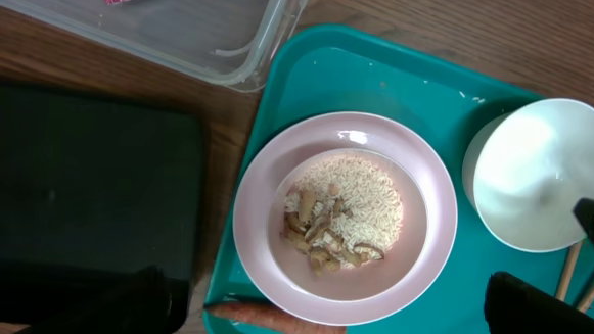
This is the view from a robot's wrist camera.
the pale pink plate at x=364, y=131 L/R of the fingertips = right
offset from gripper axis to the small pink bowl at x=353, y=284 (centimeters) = 2.1 to the right, then 13.5 down
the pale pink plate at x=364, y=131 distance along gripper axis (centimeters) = 18.2
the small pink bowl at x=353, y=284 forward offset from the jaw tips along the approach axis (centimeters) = 13.3
